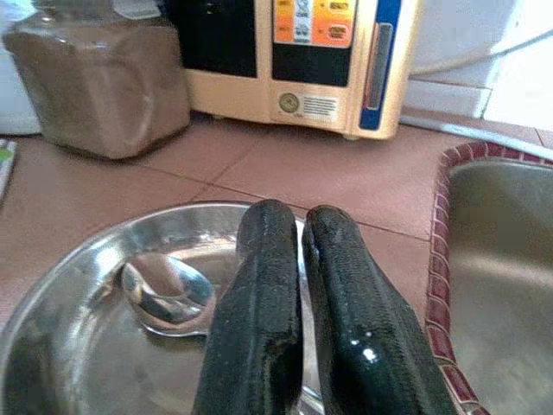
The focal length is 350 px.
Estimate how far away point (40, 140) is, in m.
0.35
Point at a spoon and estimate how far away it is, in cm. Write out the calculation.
Pixel: (169, 296)
Edges: (157, 332), (175, 259)
Size in the image = √((175 − 157)² + (332 − 259)²) = 75 px
True size ≈ 4.3 cm
Distance = focal length × true size / size in the image = 350 × 4.3 / 75 = 20.1 cm
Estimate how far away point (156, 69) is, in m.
0.31
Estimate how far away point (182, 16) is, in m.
0.33
